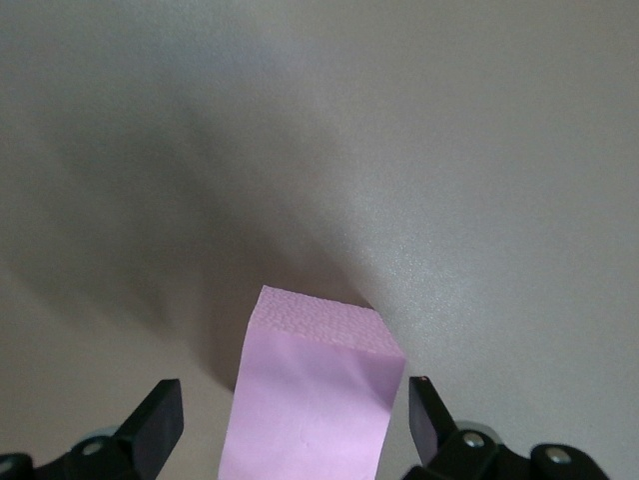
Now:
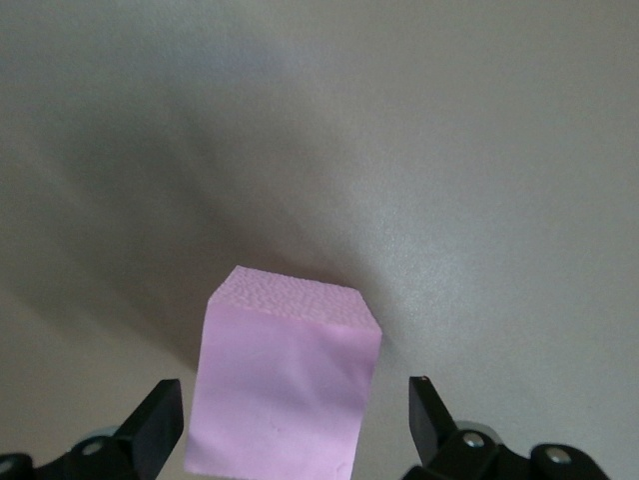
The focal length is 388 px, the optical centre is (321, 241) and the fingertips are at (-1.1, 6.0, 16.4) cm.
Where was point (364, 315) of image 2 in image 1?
[387, 339]
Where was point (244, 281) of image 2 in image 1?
[274, 303]
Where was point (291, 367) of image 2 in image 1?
[322, 386]
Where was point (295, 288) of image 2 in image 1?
[320, 310]
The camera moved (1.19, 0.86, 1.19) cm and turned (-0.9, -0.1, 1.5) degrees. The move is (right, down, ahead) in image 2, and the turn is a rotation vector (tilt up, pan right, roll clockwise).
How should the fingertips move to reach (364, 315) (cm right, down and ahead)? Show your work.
In image 1: (387, 339)
Lens distortion: small
With the camera's turn undone = (387, 339) rotated by (0.9, 0.1, -1.5) degrees = (390, 331)
Disparity in x = 390 - 364 = 26 px
Pixels from centre = 390 - 321 = 69 px
Depth = (focal length * move right - pixels from centre * move ahead) / disparity = (388 * 1.19 - 69 * 1.19) / 26 = (461.72 - 82.11) / 26 = 379.61 / 26 = 14.6 cm
Right of the camera = (x - centre x) * depth / focal length = (364 - 321) * 14.6 / 388 = 1.6 cm
Down from the camera = (y - centre y) * depth / focal length = (315 - 241) * 14.6 / 388 = 2.8 cm
Offset = (right, down, depth) - fingertips = (1.6, 2.8, 14.6) - (-1.1, 6.0, 16.4) = (2.7, -3.2, -1.8) cm
Would closing now pinch that exact spot? no
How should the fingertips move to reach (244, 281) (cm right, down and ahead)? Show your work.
In image 1: (274, 303)
Lens distortion: small
With the camera's turn undone = (274, 303) rotated by (0.9, 0.1, -1.5) degrees = (276, 298)
Disparity in x = 276 - 244 = 32 px
Pixels from centre = 276 - 321 = -45 px
Depth = (focal length * move right - pixels from centre * move ahead) / disparity = (388 * 1.19 - (-45) * 1.19) / 32 = (461.72 - (-53.55)) / 32 = 515.27 / 32 = 16.1 cm
Right of the camera = (x - centre x) * depth / focal length = (244 - 321) * 16.1 / 388 = -3.2 cm
Down from the camera = (y - centre y) * depth / focal length = (281 - 241) * 16.1 / 388 = 1.7 cm
Offset = (right, down, depth) - fingertips = (-3.2, 1.7, 16.1) - (-1.1, 6.0, 16.4) = (-2.1, -4.3, -0.3) cm
Would closing now pinch that exact spot? no
